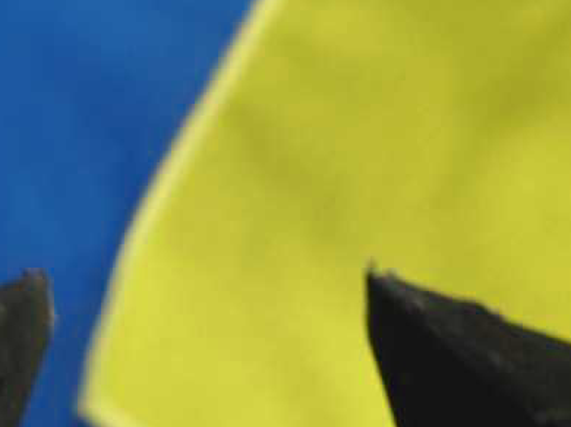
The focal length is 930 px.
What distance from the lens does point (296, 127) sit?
324mm

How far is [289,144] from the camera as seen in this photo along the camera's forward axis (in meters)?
0.320

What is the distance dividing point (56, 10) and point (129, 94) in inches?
1.78

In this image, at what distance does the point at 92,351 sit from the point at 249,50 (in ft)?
0.412

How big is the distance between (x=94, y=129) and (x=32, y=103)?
0.024 m

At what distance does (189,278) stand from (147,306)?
17 mm

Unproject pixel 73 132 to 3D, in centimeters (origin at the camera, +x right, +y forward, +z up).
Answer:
(-7.1, 31.0, 2.7)

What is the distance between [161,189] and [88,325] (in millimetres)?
53

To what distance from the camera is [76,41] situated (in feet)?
1.076

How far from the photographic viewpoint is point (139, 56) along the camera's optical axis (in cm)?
32.7

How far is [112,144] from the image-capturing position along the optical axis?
0.309 meters

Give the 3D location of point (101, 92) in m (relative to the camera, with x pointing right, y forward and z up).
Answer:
(-0.063, 0.319, 0.042)

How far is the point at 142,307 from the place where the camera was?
0.932 feet

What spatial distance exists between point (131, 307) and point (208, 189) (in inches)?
1.97

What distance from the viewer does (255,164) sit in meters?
0.315

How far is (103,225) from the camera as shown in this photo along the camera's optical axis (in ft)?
0.968

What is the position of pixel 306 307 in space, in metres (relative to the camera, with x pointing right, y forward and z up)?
(0.007, 0.290, -0.029)

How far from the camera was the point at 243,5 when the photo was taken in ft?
1.128
